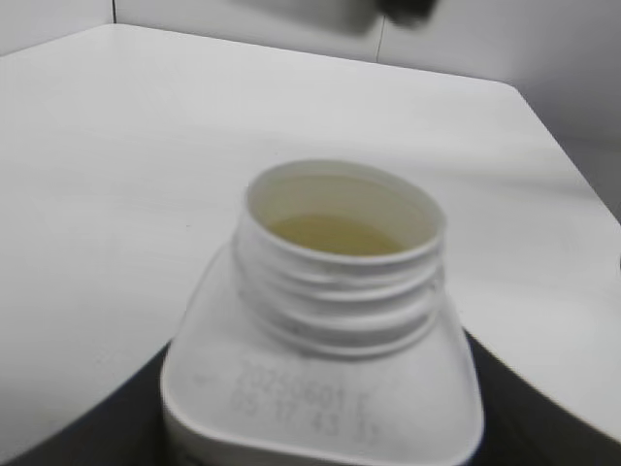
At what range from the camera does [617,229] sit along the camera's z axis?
30.8 centimetres

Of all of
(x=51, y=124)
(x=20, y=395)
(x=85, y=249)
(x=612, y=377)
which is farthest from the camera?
(x=51, y=124)

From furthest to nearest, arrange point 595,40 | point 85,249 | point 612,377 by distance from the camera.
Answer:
point 595,40
point 85,249
point 612,377

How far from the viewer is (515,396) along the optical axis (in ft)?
0.275

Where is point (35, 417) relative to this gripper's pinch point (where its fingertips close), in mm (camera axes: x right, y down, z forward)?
(-95, 32, 41)

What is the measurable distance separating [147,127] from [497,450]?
13.92 inches

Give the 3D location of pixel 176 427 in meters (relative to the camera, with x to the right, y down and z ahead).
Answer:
(-0.025, 0.040, 0.091)

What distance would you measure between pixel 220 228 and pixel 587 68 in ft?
1.706

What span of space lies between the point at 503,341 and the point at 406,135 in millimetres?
239

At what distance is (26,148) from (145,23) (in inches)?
16.23

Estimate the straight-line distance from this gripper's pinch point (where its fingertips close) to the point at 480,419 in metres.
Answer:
0.043

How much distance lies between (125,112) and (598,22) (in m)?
0.521

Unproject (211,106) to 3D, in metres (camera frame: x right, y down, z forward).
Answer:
(-0.089, -0.100, 0.430)

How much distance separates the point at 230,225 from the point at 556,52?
1.623 feet

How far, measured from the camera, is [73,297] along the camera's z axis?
21.1 centimetres

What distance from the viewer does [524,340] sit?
0.215 metres

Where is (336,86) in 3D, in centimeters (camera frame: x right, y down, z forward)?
(2.8, -14.2, 51.9)

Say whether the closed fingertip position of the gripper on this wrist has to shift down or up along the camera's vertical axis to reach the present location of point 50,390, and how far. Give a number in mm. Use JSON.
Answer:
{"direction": "down", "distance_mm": 26}

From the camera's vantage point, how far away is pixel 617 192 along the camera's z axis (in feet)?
2.094

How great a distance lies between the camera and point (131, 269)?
230mm

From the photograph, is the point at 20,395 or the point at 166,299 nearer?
the point at 20,395

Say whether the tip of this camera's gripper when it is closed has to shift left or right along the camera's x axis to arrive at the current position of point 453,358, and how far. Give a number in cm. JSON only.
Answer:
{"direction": "right", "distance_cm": 2.7}

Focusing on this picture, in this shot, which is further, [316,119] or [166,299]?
[316,119]

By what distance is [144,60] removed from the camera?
0.530 metres

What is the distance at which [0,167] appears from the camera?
0.986 ft

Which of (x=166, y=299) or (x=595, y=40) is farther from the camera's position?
(x=595, y=40)

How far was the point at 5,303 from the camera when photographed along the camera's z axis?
0.204 meters
